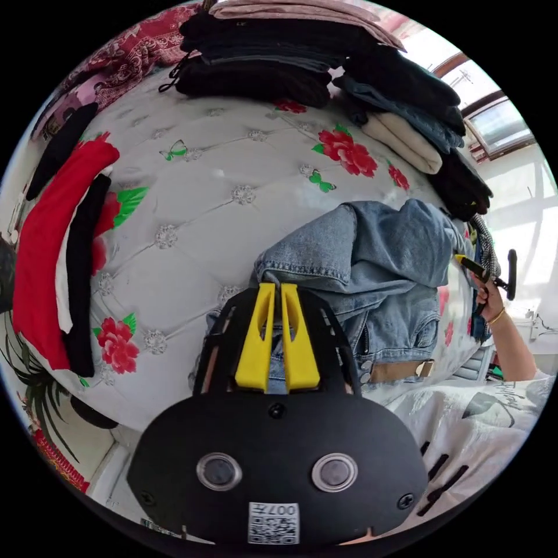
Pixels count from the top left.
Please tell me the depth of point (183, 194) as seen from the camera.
around 0.18m

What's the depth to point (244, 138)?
around 0.20m

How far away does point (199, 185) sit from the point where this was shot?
around 0.18m

